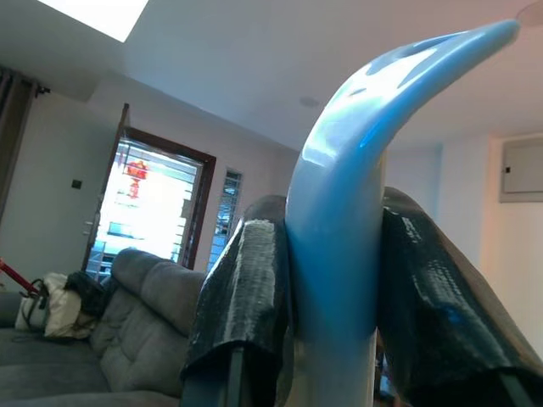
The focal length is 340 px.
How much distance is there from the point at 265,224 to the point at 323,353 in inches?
1.30

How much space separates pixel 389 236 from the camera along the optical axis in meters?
0.069

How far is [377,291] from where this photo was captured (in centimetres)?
7.3

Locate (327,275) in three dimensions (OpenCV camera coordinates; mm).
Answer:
(11, 16, 70)

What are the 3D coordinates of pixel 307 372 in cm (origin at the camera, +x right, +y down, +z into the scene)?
(0.9, 4.2, 8.3)

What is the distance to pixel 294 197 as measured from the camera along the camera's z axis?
7.2 centimetres

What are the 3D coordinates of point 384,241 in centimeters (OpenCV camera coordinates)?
(2.3, 0.9, 7.0)

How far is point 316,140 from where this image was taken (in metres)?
0.072

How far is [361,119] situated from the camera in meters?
0.064

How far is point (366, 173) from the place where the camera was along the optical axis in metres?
0.064

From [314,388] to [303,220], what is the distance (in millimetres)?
45

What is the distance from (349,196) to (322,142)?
0.013 metres

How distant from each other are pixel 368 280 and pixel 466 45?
0.048 meters

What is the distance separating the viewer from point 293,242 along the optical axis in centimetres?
7.2

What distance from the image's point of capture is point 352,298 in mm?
72

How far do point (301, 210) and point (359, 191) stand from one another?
12 millimetres

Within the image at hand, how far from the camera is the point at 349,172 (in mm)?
63
